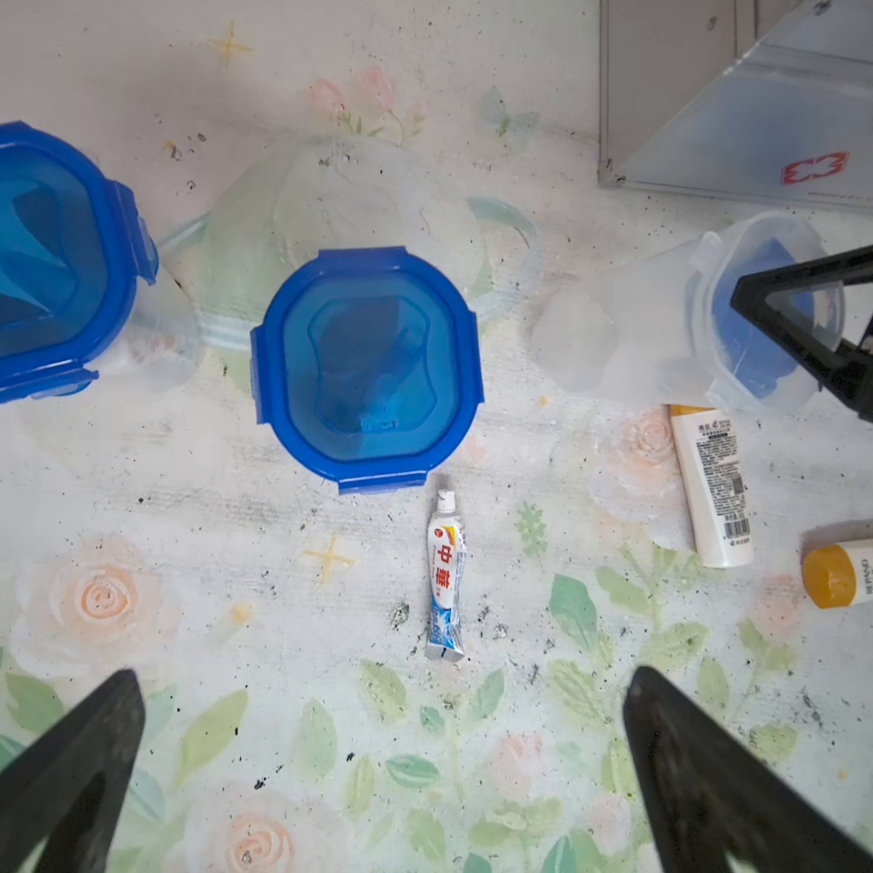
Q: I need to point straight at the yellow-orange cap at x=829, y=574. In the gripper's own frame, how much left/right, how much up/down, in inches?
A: The sideways and vertical offset from the gripper's axis to the yellow-orange cap at x=829, y=574 is 12.4 inches right and 6.3 inches down.
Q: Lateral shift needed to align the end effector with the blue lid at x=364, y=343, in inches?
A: Laterally, the blue lid at x=364, y=343 lies away from the gripper tips by 0.4 inches left.
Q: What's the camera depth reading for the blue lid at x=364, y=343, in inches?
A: The range from the camera to the blue lid at x=364, y=343 is 7.1 inches.
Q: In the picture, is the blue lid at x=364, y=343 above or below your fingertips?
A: The blue lid at x=364, y=343 appears above the fingertips in the picture.
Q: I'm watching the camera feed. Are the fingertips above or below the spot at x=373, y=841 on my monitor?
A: In the image, the fingertips are above the spot at x=373, y=841.
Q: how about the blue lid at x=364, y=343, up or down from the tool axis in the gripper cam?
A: For the fingers to point right at the blue lid at x=364, y=343, the wrist-cam view says move up.
